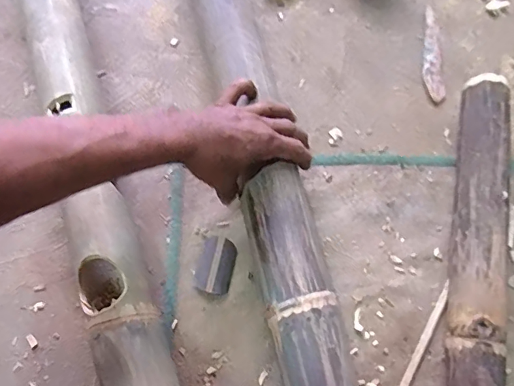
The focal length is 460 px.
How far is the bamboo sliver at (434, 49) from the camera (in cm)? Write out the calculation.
Endpoints: (426, 5), (437, 105)
Actual span ≈ 14.0 cm
Span in pixels = √((437 - 426)² + (105 - 5)²) = 101 px
Depth = focal length · actual span / span in pixels = 460 · 14.0 / 101 = 63.8 cm
